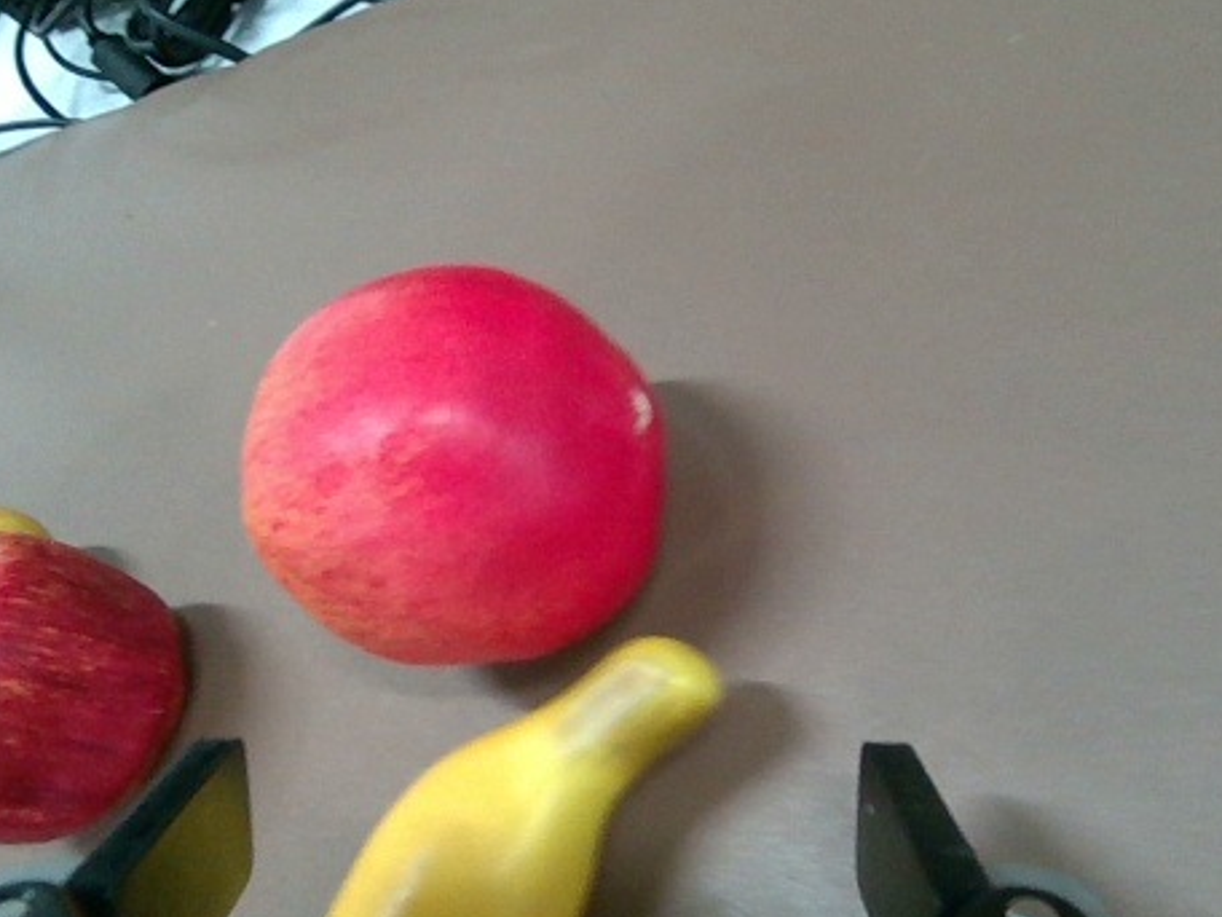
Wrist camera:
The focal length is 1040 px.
[request] I need the width of the plain red round fruit located at 454,446. In cm, please. Reply in plain English.
[reply] 7.3 centimeters wide.
[request] Depth reading at the small red-yellow apple located at 6,687 in cm? Reply in plain English.
[reply] About 21.7 centimeters.
